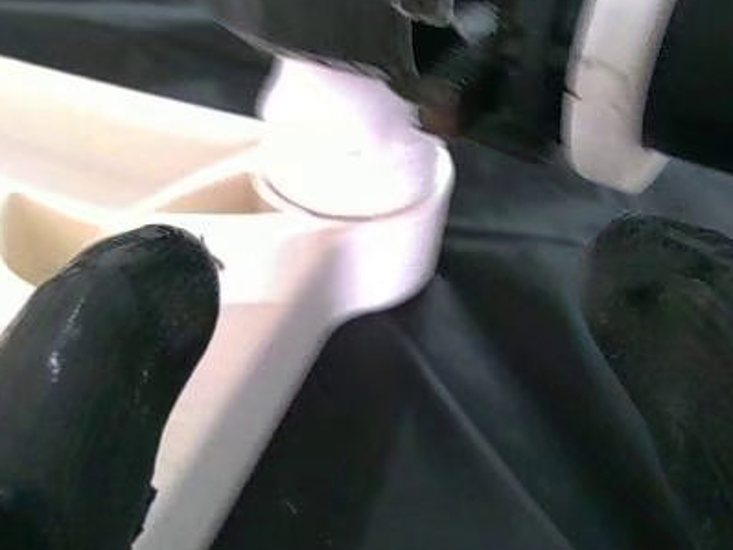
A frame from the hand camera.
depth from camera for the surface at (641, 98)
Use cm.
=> Around 11.2 centimeters.
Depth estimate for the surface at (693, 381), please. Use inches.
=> Around 3.0 inches.
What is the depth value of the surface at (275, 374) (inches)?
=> Around 7.9 inches.
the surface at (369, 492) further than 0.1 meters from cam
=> Yes.
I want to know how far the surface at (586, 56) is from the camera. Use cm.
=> Around 11.1 centimeters.
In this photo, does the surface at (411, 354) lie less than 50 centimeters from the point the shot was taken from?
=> Yes.
